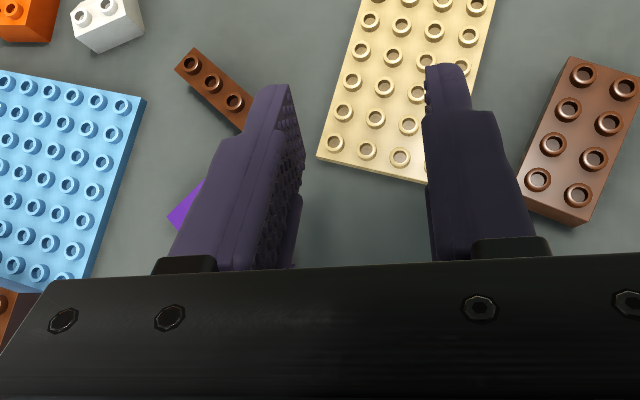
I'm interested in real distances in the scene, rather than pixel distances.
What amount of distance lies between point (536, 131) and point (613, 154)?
0.099 ft

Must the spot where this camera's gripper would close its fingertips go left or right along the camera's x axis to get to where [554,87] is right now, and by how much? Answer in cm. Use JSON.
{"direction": "right", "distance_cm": 8.8}

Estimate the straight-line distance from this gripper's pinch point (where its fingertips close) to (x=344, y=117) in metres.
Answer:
0.07

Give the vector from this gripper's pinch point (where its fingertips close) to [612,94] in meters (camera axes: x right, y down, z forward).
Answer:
(0.105, -0.015, 0.039)

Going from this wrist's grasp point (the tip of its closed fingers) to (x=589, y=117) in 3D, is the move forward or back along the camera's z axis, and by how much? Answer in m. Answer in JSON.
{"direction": "forward", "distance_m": 0.041}

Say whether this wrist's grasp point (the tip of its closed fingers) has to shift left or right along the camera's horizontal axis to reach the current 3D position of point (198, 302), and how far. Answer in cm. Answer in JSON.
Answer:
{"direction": "left", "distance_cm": 3.1}

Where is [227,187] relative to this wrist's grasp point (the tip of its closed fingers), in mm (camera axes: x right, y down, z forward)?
(-34, 25, -43)

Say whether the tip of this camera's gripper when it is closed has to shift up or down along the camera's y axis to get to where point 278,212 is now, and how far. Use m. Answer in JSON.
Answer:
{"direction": "down", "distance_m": 0.031}

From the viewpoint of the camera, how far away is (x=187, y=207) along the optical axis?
23.6 centimetres

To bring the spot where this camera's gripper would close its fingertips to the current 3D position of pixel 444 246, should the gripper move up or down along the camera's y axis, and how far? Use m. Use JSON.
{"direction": "down", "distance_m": 0.036}

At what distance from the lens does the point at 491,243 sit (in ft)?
0.26

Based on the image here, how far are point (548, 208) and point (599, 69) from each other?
0.06m

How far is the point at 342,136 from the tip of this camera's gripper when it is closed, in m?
0.07

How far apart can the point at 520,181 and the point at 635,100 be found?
2.19 inches

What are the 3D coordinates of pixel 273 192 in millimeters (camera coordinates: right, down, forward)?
(-12, -2, 118)

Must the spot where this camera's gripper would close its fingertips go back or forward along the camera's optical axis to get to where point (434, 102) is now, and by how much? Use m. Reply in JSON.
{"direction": "back", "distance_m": 0.030}

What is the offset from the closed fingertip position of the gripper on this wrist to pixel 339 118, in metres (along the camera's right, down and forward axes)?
(-0.004, -0.011, 0.073)

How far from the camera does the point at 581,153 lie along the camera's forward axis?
190 millimetres

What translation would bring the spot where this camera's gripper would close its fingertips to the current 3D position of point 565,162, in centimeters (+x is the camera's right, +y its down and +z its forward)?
(8.7, 1.2, 4.0)

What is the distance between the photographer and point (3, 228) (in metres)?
0.25
